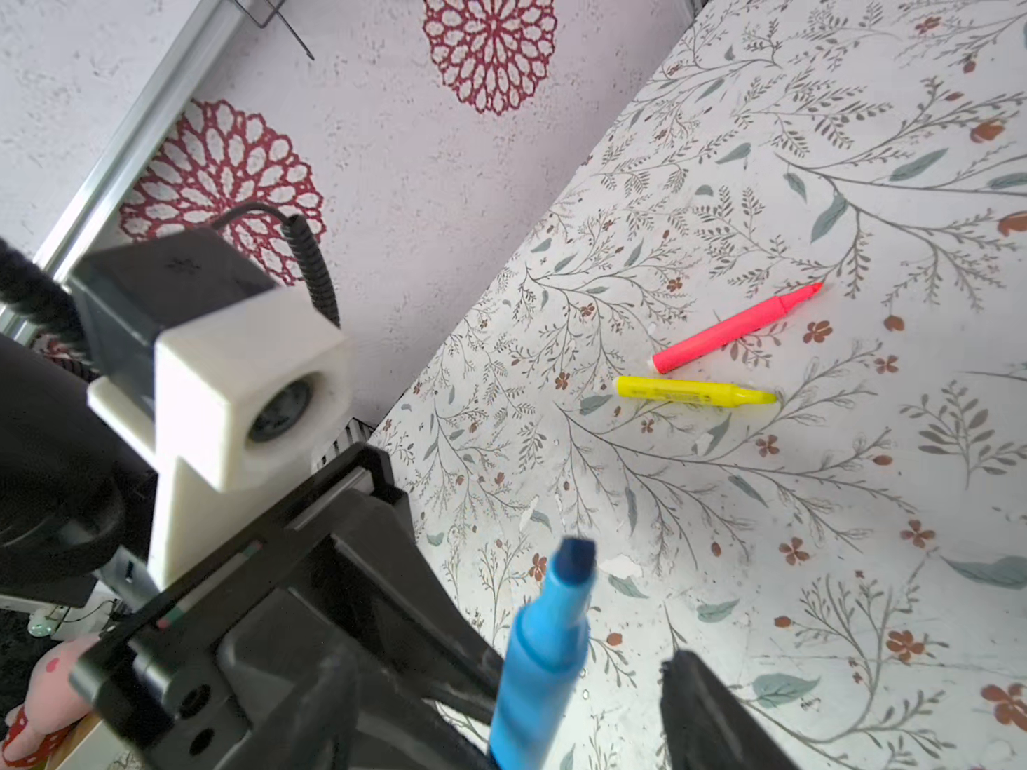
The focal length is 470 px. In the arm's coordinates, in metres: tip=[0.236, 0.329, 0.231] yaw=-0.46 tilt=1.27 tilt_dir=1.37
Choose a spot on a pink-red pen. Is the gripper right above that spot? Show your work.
Pink-red pen: at (735, 330)
Spot straight below the gripper: (505, 677)
Error right in the image ≈ 0.051 m
Error up in the image ≈ 0.235 m
Image right, in the arm's axes = (cos(yaw), sin(yaw)) = (cos(-0.46), sin(-0.46)) = (0.896, -0.444)
Image up, in the arm's axes = (-sin(yaw), cos(yaw)) = (0.444, 0.896)
Move = error right × image right + error up × image up = 0.051 × (0.896, -0.444) + 0.235 × (0.444, 0.896) = (0.150, 0.188) m
New position = tip + move = (0.236, 0.329) + (0.150, 0.188) = (0.386, 0.517) m
Distance to move = √(0.150² + 0.188²) = 0.241 m
Lined up (within 0.02 m)? 0.241 ≥ 0.02, so no
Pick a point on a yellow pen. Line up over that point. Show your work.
Yellow pen: at (695, 391)
Spot straight below the gripper: (505, 677)
Error right in the image ≈ 0.012 m
Error up in the image ≈ 0.201 m
Image right, in the arm's axes = (cos(yaw), sin(yaw)) = (cos(-0.46), sin(-0.46)) = (0.896, -0.444)
Image up, in the arm's axes = (-sin(yaw), cos(yaw)) = (0.444, 0.896)
Move = error right × image right + error up × image up = 0.012 × (0.896, -0.444) + 0.201 × (0.444, 0.896) = (0.100, 0.175) m
New position = tip + move = (0.236, 0.329) + (0.100, 0.175) = (0.336, 0.504) m
Distance to move = √(0.100² + 0.175²) = 0.202 m
Already lined up (within 0.02 m)? 0.202 ≥ 0.02, so no
